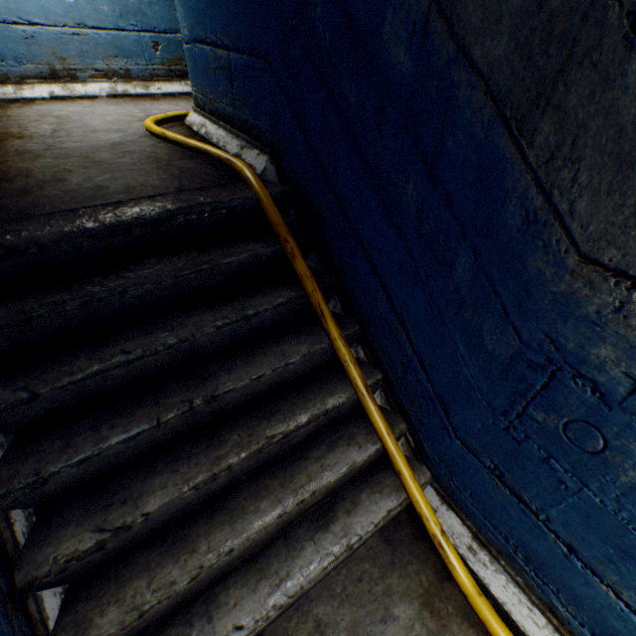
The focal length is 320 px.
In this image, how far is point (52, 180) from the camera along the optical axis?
1.92 m

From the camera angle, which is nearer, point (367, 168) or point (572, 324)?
point (572, 324)

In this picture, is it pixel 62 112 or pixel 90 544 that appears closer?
pixel 90 544

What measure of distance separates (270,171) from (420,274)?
125 centimetres

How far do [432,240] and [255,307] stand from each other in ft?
3.03

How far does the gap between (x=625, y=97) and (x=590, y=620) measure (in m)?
1.78

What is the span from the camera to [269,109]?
1857 millimetres

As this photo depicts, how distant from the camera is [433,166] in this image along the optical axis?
3.65ft

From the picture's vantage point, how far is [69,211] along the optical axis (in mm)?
1587

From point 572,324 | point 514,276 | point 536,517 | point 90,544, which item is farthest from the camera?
point 536,517

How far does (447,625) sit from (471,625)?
4.4 inches

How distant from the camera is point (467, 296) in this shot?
3.88 ft

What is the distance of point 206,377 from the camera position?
1.54m

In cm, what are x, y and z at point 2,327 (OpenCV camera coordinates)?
(-126, 4, 127)

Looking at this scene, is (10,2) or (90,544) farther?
(10,2)

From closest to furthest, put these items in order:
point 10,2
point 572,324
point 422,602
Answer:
point 572,324, point 422,602, point 10,2

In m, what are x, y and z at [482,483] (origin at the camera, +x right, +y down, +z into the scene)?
(0.76, 0.76, 1.47)

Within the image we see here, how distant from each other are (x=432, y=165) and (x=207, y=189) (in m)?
1.32

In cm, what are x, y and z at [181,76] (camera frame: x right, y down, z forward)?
(-179, -317, 416)

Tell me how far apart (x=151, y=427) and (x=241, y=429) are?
39 centimetres

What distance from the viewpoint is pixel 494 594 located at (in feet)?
5.03

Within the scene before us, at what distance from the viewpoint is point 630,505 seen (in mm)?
961

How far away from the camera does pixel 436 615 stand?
150 centimetres
